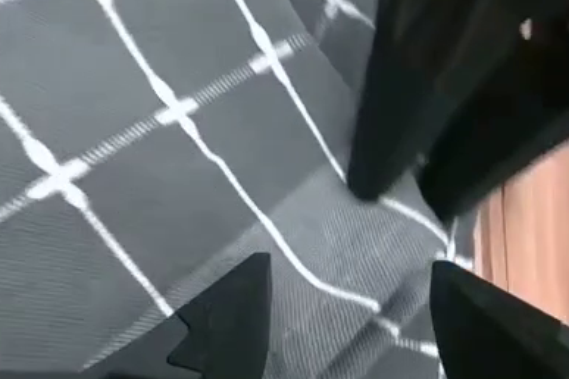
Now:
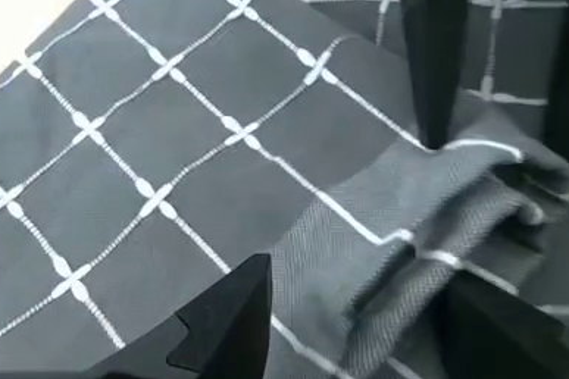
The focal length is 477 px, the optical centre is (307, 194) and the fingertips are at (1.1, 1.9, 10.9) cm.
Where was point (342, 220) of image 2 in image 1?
[283, 253]
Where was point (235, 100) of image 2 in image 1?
[170, 58]
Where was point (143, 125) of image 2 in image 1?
[34, 47]
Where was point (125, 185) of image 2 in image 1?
[2, 139]
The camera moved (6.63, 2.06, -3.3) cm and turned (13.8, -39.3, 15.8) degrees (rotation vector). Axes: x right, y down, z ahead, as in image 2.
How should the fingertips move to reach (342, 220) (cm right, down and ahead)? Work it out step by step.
In image 1: (283, 253)
Lens distortion: small
Corrected for the turn = (283, 253) rotated by (-13.8, 39.3, -15.8) degrees = (716, 361)
Shift in x = 716 - 342 = 374 px
Pixels from centre = 716 - 307 = 409 px
Depth = (focal length · move right - pixels from centre · move ahead) / shift = (477 · 6.63 - 409 · (-3.3)) / 374 = (3162.51 - (-1349.7)) / 374 = 4512.21 / 374 = 12.1 cm
Right of the camera = (x - centre x) · depth / focal length = (342 - 307) · 12.1 / 477 = 0.9 cm
Down from the camera = (y - centre y) · depth / focal length = (220 - 194) · 12.1 / 477 = 0.7 cm
Offset = (right, down, depth) - fingertips = (0.9, 0.7, 12.1) - (1.1, 1.9, 10.9) = (-0.2, -1.2, 1.2) cm
Between the fingers? no
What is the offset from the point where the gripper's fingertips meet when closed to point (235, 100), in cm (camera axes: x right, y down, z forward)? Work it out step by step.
In image 1: (170, 58)
Lens distortion: small
Corrected for the turn = (170, 58) rotated by (-13.8, 39.3, -15.8) degrees = (492, 172)
Shift in x = 492 - 235 = 257 px
Pixels from centre = 492 - 307 = 185 px
Depth = (focal length · move right - pixels from centre · move ahead) / shift = (477 · 6.63 - 185 · (-3.3)) / 257 = (3162.51 - (-610.5)) / 257 = 3773.01 / 257 = 14.7 cm
Right of the camera = (x - centre x) · depth / focal length = (235 - 307) · 14.7 / 477 = -2.2 cm
Down from the camera = (y - centre y) · depth / focal length = (100 - 194) · 14.7 / 477 = -2.9 cm
Offset = (right, down, depth) - fingertips = (-2.2, -2.9, 14.7) - (1.1, 1.9, 10.9) = (-3.3, -4.8, 3.8) cm
Between the fingers? no
